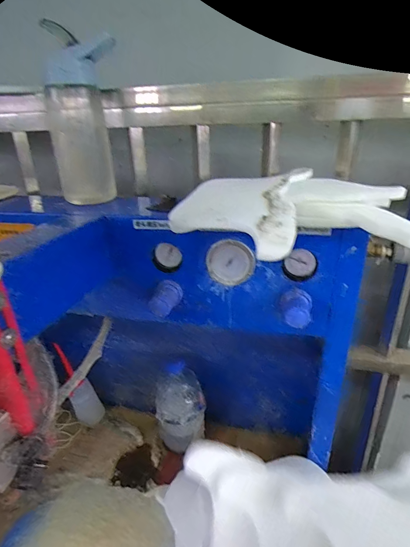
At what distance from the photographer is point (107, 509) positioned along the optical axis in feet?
1.66

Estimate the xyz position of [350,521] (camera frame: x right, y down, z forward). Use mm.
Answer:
(125, 214, 281)

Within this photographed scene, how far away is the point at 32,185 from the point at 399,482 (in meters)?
0.64

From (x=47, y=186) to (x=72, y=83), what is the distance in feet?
0.74

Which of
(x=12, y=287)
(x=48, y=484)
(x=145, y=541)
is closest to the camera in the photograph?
(x=12, y=287)

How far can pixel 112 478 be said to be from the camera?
0.56 m

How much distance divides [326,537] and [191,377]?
329 millimetres

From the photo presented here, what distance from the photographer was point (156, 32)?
653mm

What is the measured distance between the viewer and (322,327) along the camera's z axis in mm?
407

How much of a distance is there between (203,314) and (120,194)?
227 millimetres

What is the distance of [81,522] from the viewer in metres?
0.49

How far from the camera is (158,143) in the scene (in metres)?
0.57

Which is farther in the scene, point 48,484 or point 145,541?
point 48,484

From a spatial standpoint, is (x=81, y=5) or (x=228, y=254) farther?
(x=81, y=5)

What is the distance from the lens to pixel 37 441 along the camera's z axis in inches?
11.63

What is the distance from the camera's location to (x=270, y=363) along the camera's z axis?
578 millimetres

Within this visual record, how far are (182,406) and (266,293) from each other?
280mm

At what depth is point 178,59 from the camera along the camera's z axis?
71.0 cm

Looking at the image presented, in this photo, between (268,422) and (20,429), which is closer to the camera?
(20,429)

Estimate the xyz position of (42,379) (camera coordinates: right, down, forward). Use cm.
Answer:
(-15.7, 10.2, 31.4)

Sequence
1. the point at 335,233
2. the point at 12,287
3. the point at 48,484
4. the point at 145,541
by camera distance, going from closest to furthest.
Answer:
the point at 12,287 < the point at 335,233 < the point at 145,541 < the point at 48,484

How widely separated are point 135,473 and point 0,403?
1.189ft

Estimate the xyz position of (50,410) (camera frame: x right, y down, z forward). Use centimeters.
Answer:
(-14.8, 13.2, 31.3)
